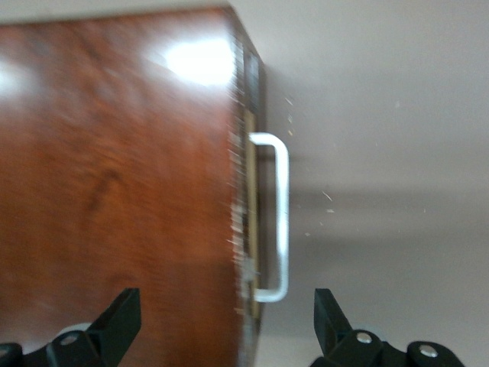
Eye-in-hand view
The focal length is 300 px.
Input: The handle at pixel (x=282, y=215), left or right of the fingertips, and how much, in millimeters? No need to be exact.
Output: 44 millimeters to the right
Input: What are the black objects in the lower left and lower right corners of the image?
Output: Gripper fingers
Input: Report the distance the handle at pixel (x=282, y=215) lies ahead of the fingertips along the gripper's heading. [millimeters] No need to be exact.
Output: 125 millimeters
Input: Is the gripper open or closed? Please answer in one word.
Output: Open
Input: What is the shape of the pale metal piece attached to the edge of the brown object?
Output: A squared U shape
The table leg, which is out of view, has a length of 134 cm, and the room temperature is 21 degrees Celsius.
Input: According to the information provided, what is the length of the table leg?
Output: 134 cm
